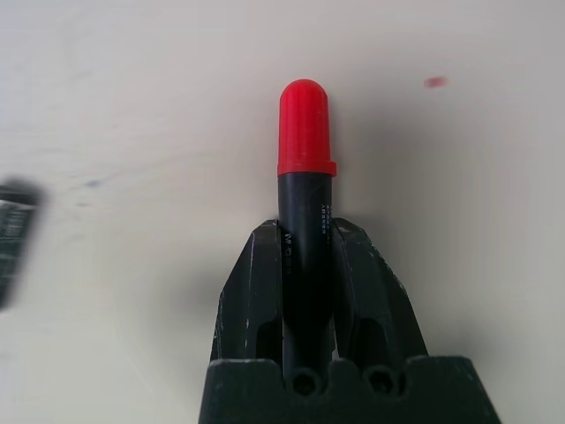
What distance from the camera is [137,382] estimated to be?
0.386ft

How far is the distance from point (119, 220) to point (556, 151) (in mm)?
165

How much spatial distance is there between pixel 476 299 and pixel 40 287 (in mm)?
154

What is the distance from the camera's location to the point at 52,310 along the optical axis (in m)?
0.119

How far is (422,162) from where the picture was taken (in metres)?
0.129

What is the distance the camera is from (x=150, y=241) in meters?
0.123

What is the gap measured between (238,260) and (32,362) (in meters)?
0.084

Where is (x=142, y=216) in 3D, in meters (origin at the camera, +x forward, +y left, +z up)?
(0.123, 0.048, -0.002)

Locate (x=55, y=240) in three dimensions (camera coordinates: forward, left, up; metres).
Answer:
(0.122, 0.078, -0.011)

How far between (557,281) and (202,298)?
0.129 m

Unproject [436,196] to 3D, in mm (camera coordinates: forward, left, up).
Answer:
(128, -59, 5)

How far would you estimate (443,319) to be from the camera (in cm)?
12.2

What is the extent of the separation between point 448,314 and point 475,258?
2.3 centimetres

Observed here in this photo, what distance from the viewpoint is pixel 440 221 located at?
0.416 ft

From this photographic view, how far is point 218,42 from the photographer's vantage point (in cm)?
13.1

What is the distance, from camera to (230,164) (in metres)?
0.126

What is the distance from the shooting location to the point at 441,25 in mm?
135

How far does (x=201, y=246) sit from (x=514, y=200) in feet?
0.382
